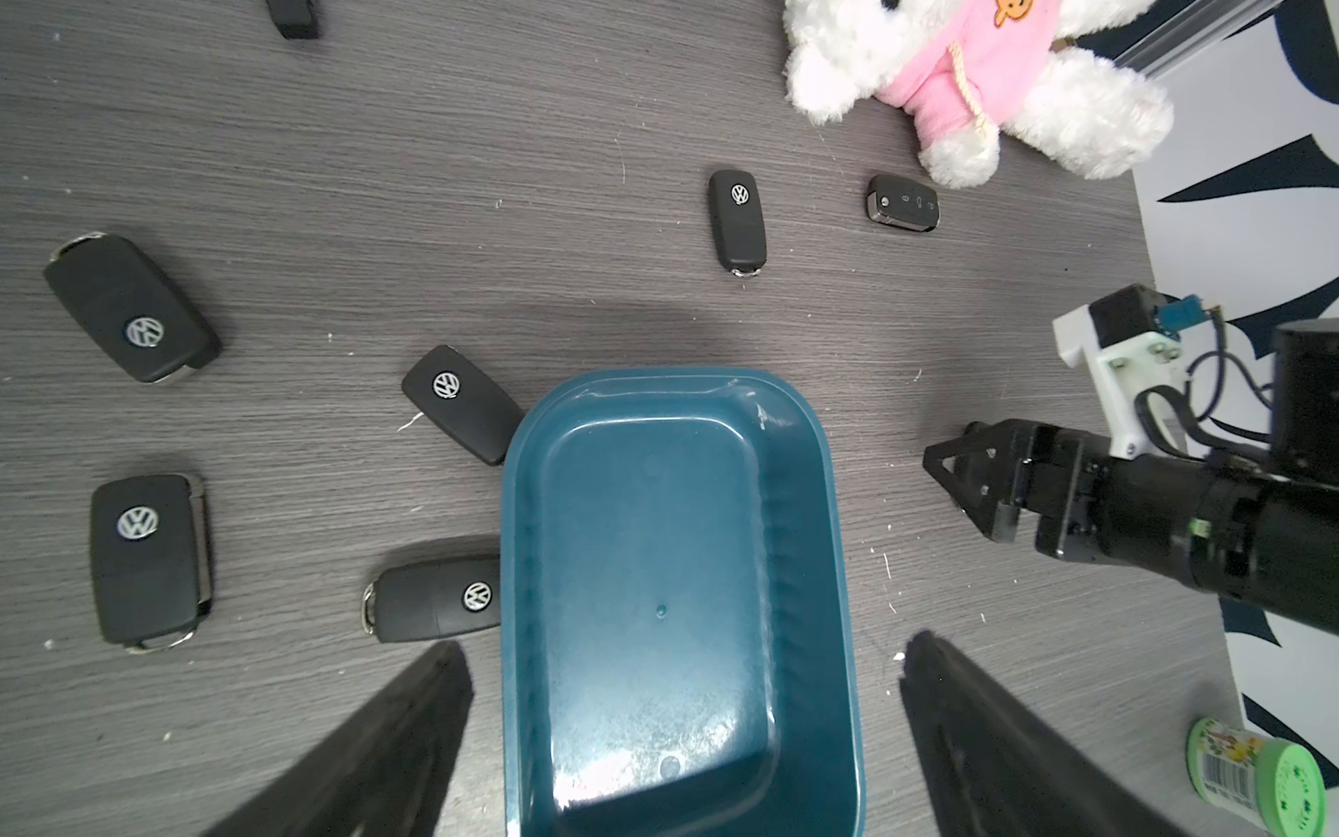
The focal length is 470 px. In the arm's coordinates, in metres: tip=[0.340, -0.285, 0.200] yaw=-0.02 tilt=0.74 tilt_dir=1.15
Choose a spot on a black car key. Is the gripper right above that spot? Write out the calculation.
Black car key: pixel (457, 396)
Where the gripper would land: (571, 566)
Error right in the image ~ -0.064 m
Error up in the image ~ 0.084 m
Image right, in the arm's axes = (cos(yaw), sin(yaw)) = (cos(-0.02), sin(-0.02)) = (1.000, -0.020)
Image up, in the arm's axes = (-sin(yaw), cos(yaw)) = (0.020, 1.000)
Move = error right * image right + error up * image up = -0.064 * (1.000, -0.020) + 0.084 * (0.020, 1.000) = (-0.062, 0.085) m
New position = tip + move = (0.340, -0.285) + (-0.062, 0.085) = (0.278, -0.200) m
Distance to move = sqrt((-0.062)**2 + 0.085**2) = 0.105 m
Lined up (within 0.02 m)? 0.105 >= 0.02, so no
